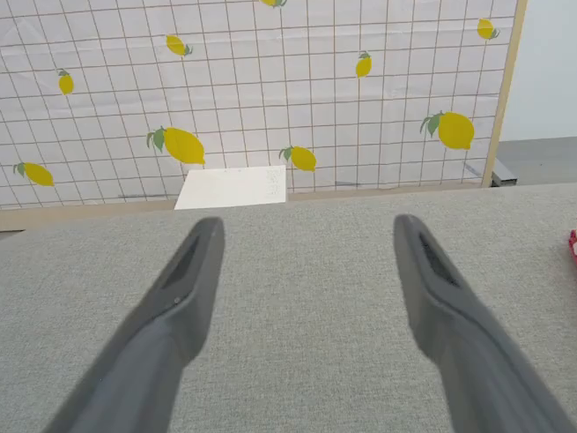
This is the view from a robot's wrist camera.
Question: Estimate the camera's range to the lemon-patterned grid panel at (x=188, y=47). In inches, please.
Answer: 32.2

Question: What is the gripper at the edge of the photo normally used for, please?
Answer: Grasping and holding objects

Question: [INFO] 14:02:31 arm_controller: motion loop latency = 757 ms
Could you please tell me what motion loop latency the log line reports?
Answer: 757 ms

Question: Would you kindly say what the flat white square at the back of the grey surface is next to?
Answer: The white square is next to the panel decorated with lemons.

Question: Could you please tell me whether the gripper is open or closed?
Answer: The gripper is open.

